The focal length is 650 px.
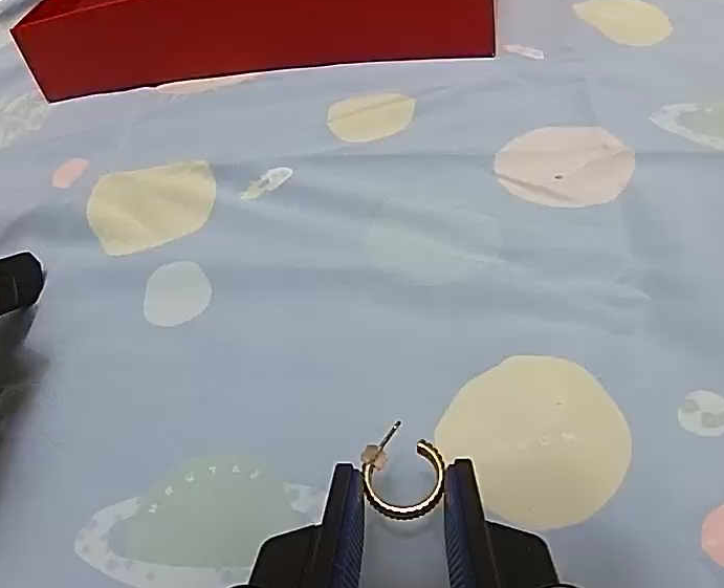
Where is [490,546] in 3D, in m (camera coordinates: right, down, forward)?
(0.020, 0.040, 0.095)

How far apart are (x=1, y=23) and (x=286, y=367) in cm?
43.2

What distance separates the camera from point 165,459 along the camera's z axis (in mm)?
163

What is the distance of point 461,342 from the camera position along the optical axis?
169 mm

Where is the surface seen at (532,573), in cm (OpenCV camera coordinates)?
(2.5, 4.2, 8.8)

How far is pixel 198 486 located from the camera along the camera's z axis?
156mm

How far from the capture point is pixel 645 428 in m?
0.143

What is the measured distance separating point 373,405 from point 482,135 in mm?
111

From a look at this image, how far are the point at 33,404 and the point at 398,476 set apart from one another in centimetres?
11.9

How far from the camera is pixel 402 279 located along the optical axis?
7.34 inches

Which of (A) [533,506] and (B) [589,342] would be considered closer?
(A) [533,506]

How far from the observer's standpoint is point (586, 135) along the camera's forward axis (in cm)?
21.3

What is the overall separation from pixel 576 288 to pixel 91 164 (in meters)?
0.207

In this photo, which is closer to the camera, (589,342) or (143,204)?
(589,342)

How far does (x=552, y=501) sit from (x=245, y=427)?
0.080 metres

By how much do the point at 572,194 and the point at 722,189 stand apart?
5.2cm

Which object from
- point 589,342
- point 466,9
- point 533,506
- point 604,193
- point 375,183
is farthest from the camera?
point 466,9

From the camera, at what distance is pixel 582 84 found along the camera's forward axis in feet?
0.764

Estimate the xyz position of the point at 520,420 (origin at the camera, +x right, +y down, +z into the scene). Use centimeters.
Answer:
(3.8, 3.1, 15.1)

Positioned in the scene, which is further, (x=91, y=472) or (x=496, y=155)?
(x=496, y=155)

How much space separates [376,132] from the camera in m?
0.233

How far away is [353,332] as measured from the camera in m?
0.178

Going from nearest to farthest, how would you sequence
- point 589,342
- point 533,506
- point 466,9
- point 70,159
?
point 533,506 → point 589,342 → point 466,9 → point 70,159
